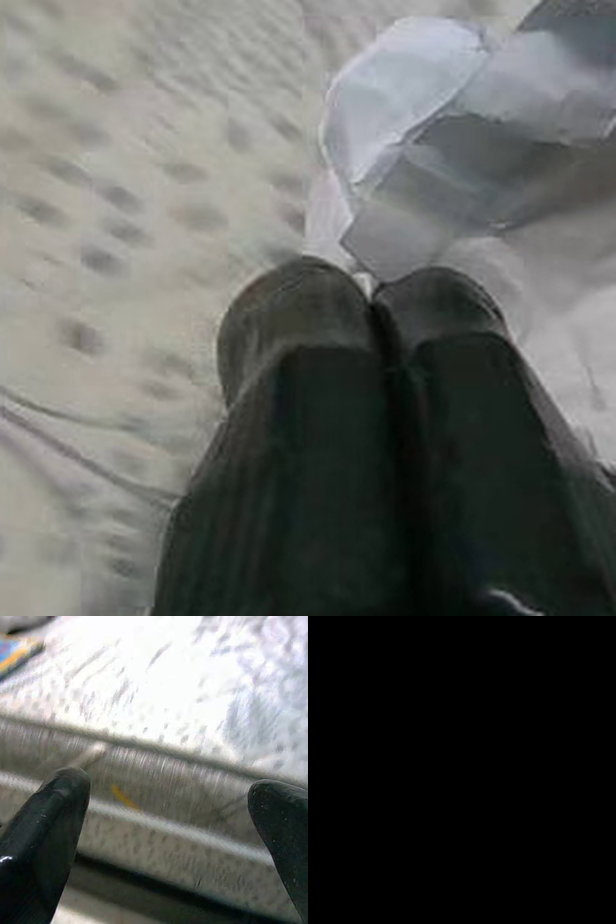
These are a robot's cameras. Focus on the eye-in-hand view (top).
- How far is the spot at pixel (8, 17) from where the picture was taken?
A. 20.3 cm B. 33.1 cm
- A
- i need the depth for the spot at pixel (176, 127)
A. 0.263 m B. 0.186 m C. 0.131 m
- B
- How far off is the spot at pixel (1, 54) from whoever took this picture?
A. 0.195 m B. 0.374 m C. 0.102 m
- A
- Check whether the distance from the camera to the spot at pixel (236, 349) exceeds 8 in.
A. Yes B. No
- B
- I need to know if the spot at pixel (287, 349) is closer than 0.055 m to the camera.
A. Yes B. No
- B
